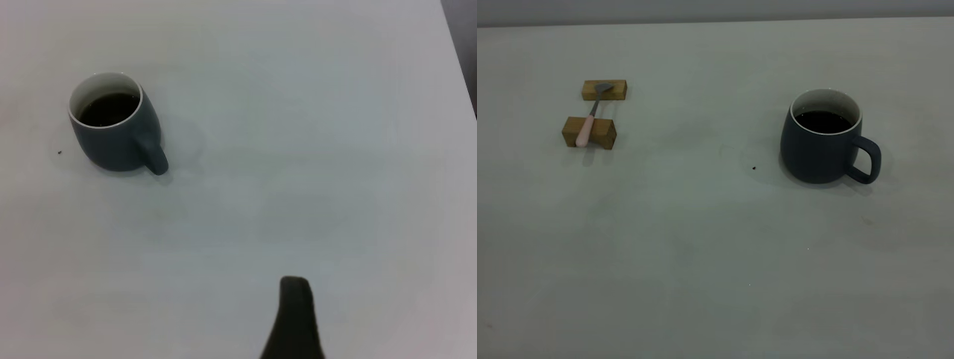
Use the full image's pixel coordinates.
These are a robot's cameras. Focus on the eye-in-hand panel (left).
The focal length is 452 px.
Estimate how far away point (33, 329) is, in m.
0.454
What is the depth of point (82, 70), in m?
0.625
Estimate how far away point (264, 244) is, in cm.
50.3
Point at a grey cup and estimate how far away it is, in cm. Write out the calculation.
Pixel: (115, 132)
Opposite edges: (104, 73), (125, 171)
Size in the image = √((125 − 104)² + (171 − 73)²) = 100 px
Actual size ≈ 11.4 cm
Distance = focal length × actual size ÷ size in the image = 452 × 11.4 ÷ 100 = 51.5 cm
